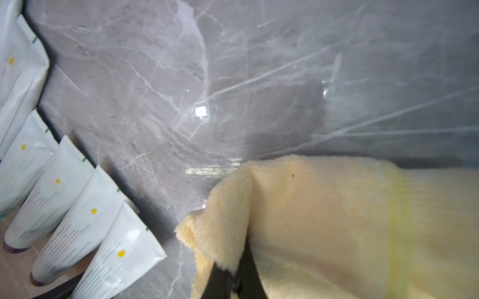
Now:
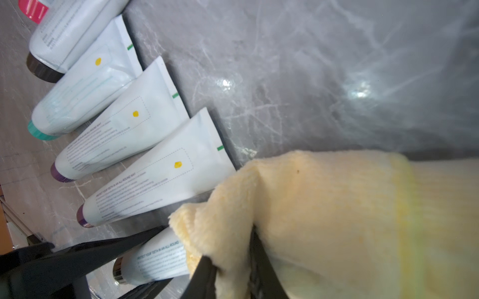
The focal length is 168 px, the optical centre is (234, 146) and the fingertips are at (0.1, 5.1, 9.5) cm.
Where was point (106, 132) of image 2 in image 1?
[39, 201]
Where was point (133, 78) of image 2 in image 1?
[53, 152]
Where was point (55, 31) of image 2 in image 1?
out of view
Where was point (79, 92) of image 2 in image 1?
[14, 173]
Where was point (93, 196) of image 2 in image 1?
[38, 257]
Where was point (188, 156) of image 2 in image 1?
[99, 202]
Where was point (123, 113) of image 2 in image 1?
[49, 183]
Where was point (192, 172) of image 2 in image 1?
[106, 214]
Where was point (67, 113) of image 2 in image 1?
[9, 192]
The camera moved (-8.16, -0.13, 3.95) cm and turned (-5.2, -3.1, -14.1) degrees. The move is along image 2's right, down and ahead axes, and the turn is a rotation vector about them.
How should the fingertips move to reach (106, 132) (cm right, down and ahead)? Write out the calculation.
Match in image 1: (39, 201)
Lens distortion: small
With the camera's turn undone = (39, 201) rotated by (5.2, 3.1, 14.1) degrees = (56, 138)
Shift in x = 56 − 106 = -50 px
Pixels from centre = 56 − 234 = -178 px
Depth = (focal length × move right − pixels from centre × move ahead) / shift = (168 × (-8.16) − (-178) × 3.95) / (-50) = (-1370.88 − (-703.1)) / (-50) = -667.78 / (-50) = 13.4 cm
Right of the camera = (x − centre x) × depth / focal length = (106 − 234) × 13.4 / 168 = -10.2 cm
Down from the camera = (y − centre y) × depth / focal length = (132 − 146) × 13.4 / 168 = -1.1 cm
Offset = (right, down, depth) − fingertips = (-10.2, -1.1, 13.4) − (0.1, 5.1, 9.5) = (-10.3, -6.2, 3.9) cm
Between the fingers? no
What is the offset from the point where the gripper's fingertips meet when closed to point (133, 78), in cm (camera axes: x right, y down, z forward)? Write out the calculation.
Match in image 1: (53, 152)
Lens distortion: small
With the camera's turn undone = (53, 152) rotated by (5.2, 3.1, 14.1) degrees = (75, 96)
Shift in x = 75 − 133 = -58 px
Pixels from centre = 75 − 234 = -159 px
Depth = (focal length × move right − pixels from centre × move ahead) / shift = (168 × (-8.16) − (-159) × 3.95) / (-58) = (-1370.88 − (-628.05)) / (-58) = -742.83 / (-58) = 12.8 cm
Right of the camera ≈ -7.7 cm
Down from the camera ≈ -4.9 cm
Offset = (right, down, depth) − fingertips = (-7.7, -4.9, 12.8) − (0.1, 5.1, 9.5) = (-7.8, -10.0, 3.3) cm
Between the fingers? no
